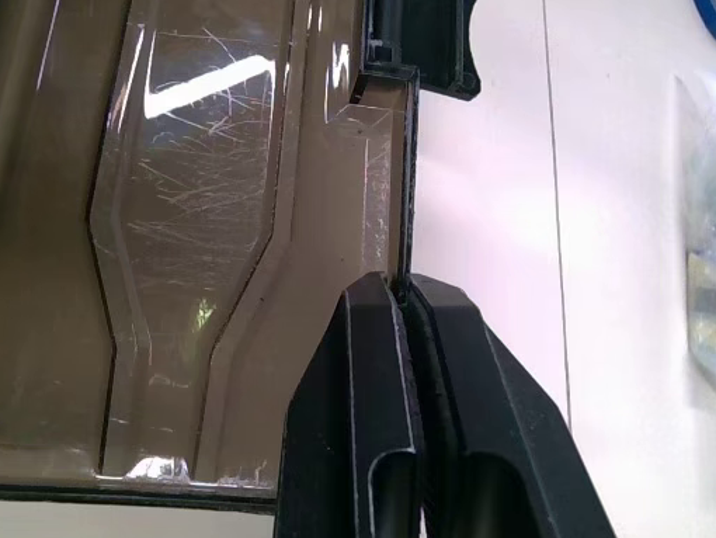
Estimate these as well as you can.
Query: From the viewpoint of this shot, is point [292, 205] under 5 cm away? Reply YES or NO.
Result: NO
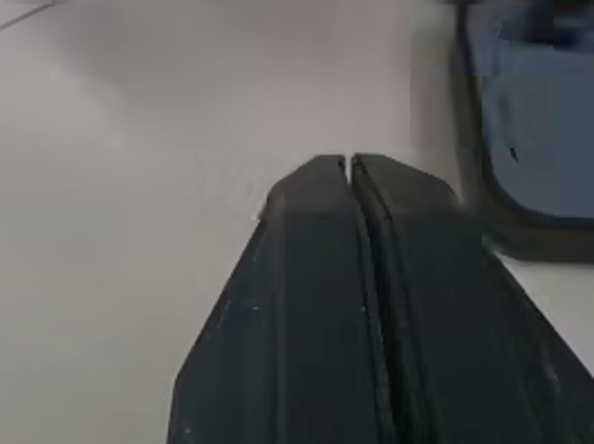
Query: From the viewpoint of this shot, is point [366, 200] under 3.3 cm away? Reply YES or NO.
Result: NO
